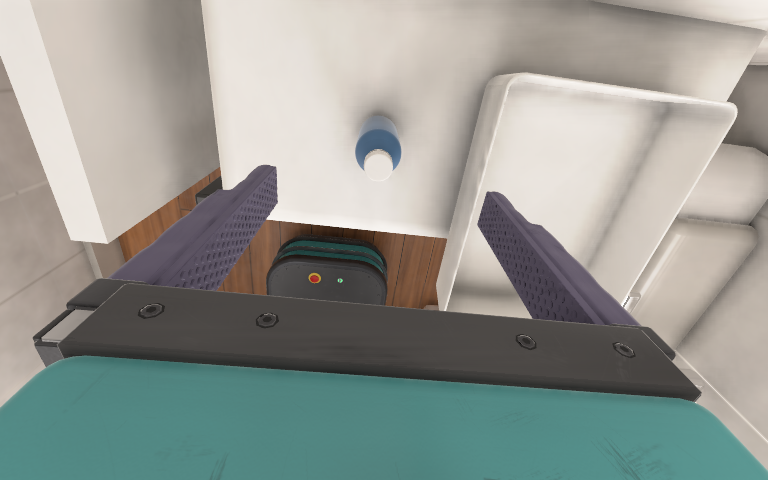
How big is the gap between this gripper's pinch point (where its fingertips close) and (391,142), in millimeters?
106

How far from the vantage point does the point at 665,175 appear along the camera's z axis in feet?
1.190

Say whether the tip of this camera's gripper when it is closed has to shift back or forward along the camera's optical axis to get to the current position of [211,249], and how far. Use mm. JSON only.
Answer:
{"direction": "back", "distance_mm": 86}

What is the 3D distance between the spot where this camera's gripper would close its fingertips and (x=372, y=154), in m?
0.071

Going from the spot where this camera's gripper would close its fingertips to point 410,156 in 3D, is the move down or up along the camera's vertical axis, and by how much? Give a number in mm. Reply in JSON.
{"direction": "up", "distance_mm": 73}

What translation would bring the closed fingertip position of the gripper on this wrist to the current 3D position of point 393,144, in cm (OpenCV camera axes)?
(1.0, -5.9, 8.8)

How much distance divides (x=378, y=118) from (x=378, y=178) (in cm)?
11.0

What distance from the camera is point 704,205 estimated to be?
0.564 metres

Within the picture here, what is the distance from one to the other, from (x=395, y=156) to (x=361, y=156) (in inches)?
1.21

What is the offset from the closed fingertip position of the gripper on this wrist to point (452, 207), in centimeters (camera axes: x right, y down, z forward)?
(9.1, -1.5, 22.1)

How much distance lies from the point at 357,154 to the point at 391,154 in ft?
0.111

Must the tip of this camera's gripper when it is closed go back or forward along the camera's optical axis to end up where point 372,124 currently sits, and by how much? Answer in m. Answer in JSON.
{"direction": "forward", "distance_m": 0.116}

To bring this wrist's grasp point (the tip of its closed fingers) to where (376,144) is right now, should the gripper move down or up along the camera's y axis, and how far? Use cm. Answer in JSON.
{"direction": "up", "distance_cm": 5.6}

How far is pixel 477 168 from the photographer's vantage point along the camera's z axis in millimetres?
342

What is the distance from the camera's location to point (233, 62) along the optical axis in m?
0.344

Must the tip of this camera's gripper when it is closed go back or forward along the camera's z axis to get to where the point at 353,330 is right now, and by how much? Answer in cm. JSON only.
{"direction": "back", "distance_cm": 13.5}

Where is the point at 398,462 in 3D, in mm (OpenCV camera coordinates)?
(2, 33, 49)

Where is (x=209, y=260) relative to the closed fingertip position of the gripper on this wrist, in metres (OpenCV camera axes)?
(-0.061, 0.035, -0.088)

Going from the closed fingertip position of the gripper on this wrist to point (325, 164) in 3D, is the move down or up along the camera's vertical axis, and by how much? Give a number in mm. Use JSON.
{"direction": "up", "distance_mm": 64}

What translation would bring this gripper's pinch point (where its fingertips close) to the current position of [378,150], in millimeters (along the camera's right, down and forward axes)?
(-3, -46, 63)
